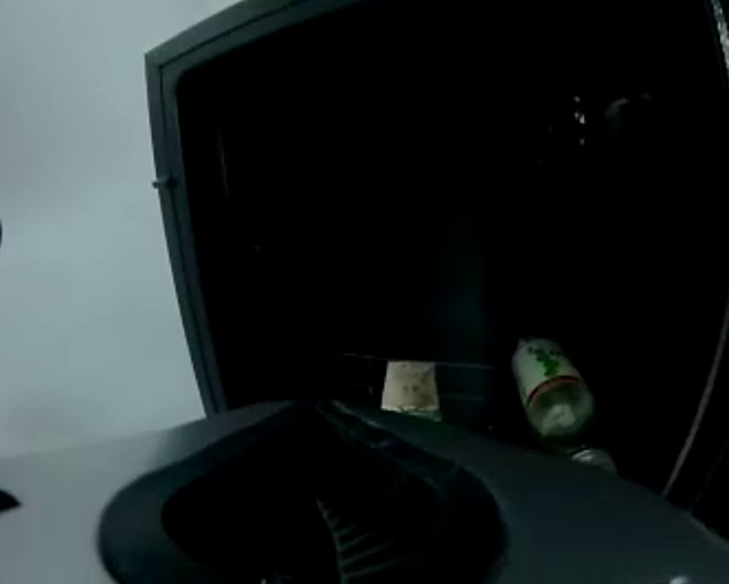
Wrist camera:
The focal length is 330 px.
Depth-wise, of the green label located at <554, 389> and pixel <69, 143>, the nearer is the green label located at <554, 389>.
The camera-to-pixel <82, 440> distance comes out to 17.0 inches.
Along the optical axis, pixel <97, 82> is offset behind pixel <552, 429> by 4.6 inches.
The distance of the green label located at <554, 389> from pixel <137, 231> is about 26.1 inches.
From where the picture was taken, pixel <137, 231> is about 20.4 inches away.
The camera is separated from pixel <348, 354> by 19.9 inches.
